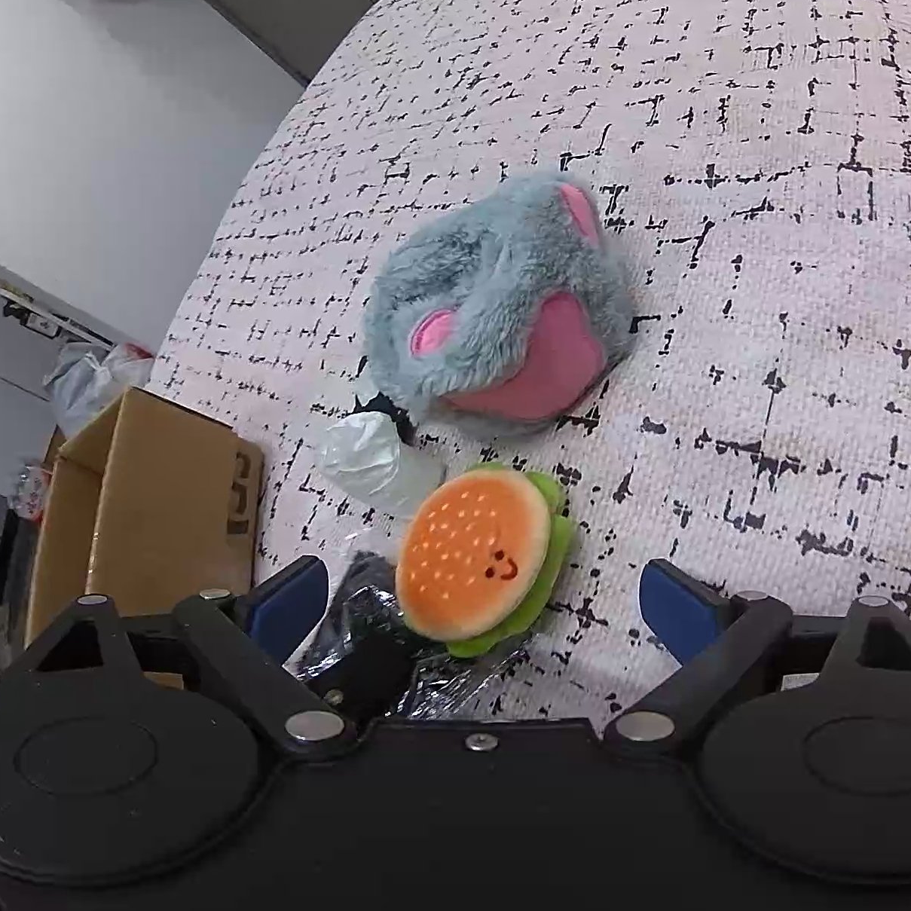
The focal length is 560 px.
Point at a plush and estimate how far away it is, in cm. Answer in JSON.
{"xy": [500, 310], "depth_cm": 15.5}
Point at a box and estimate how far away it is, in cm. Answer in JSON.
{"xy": [148, 518], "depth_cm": 24.0}
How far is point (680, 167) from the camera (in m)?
0.204
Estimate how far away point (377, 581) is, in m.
0.208
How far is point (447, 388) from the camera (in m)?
0.164
